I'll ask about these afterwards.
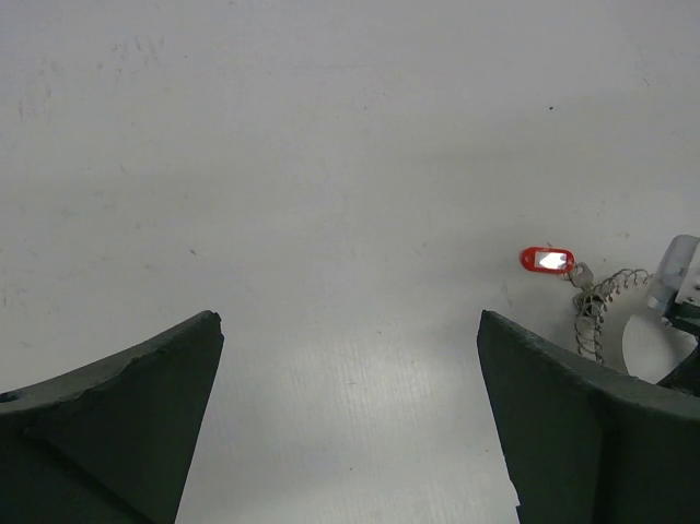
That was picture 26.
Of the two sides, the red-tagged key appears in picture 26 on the right.
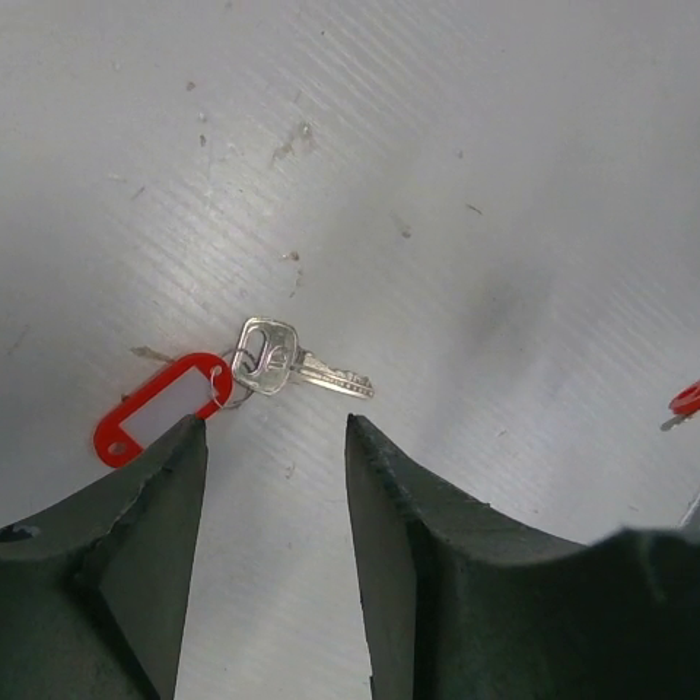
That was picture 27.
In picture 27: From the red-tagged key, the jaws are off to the right as seen in the photo.
